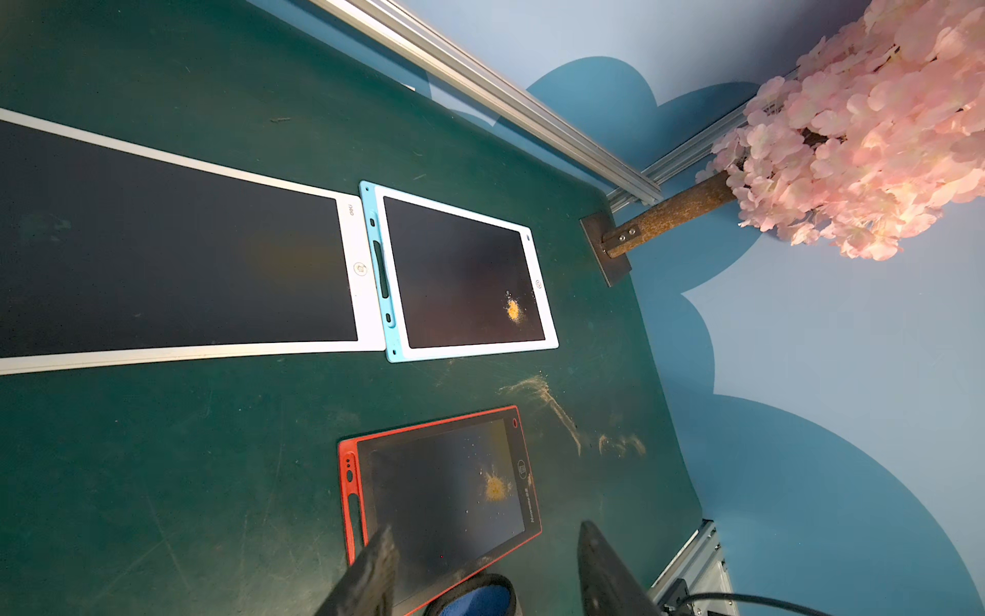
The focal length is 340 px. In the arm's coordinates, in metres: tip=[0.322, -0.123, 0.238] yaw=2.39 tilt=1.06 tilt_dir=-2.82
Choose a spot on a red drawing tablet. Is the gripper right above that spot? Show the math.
Red drawing tablet: pixel (439, 480)
Spot straight below the gripper: (288, 499)
Gap right in the image ≈ 0.129 m
Gap up in the image ≈ 0.013 m
Image right, in the arm's axes = (cos(yaw), sin(yaw)) = (cos(2.39), sin(2.39)) = (-0.731, 0.683)
Image up, in the arm's axes = (-sin(yaw), cos(yaw)) = (-0.683, -0.731)
Move = gap right × image right + gap up × image up = 0.129 × (-0.731, 0.683) + 0.013 × (-0.683, -0.731) = (-0.103, 0.079) m
New position = tip + move = (0.322, -0.123) + (-0.103, 0.079) = (0.219, -0.044) m
Length of the move = √((-0.103)² + 0.079²) = 0.130 m
Lined up (within 0.02 m)? 0.130 ≥ 0.02, so no
